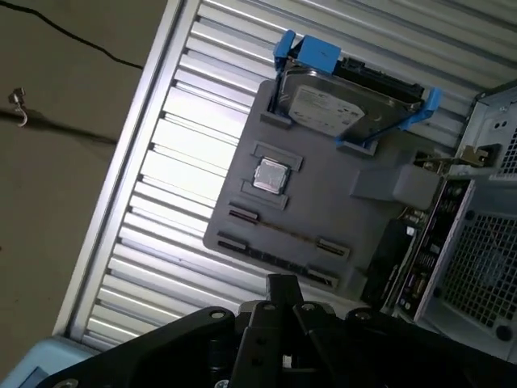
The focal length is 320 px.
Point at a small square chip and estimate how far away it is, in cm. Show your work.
Location: (270, 178)
Endpoints: (255, 170), (286, 181)
Span in pixels = sqrt((286 - 255)^2 + (181 - 170)^2) = 33 px
Real span ≈ 3.6 cm
Distance from the camera = focal length * real span / span in pixels = 320 * 3.6 / 33 = 34.9 cm
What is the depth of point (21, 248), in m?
1.18
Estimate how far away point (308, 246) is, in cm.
37.1
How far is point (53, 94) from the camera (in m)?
1.17
